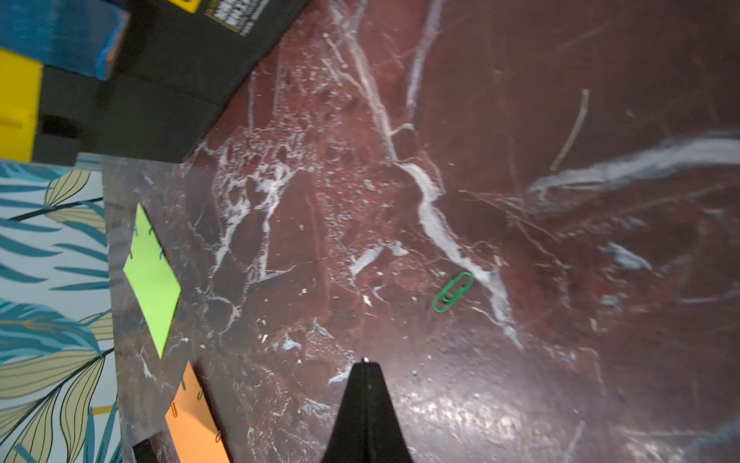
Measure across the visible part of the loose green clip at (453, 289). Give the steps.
Actual size ≈ 3.0 cm
Edges: (434, 310), (470, 273)
Apparent size = sqrt((470 - 434)^2 + (310 - 273)^2) = 52 px
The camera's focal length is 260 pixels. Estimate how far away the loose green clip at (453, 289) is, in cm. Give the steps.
Distance = focal length * actual size / apparent size = 260 * 3.0 / 52 = 15.0 cm
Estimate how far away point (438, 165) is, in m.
0.154
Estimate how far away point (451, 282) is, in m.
0.150
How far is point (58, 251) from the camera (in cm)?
62.2
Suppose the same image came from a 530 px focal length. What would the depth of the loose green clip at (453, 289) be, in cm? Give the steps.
Distance = focal length * actual size / apparent size = 530 * 3.0 / 52 = 30.6 cm
